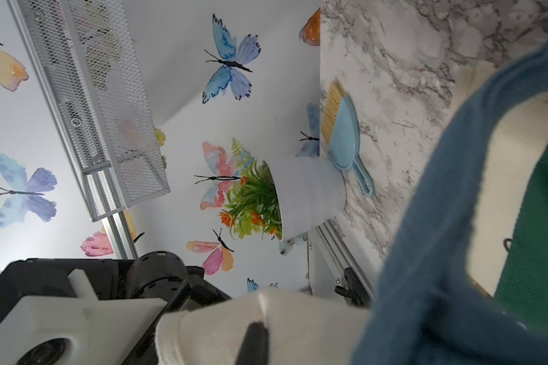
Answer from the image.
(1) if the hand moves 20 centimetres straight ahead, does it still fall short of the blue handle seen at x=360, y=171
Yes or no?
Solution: Yes
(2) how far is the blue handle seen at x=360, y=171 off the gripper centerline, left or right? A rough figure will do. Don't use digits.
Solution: Right eleven centimetres
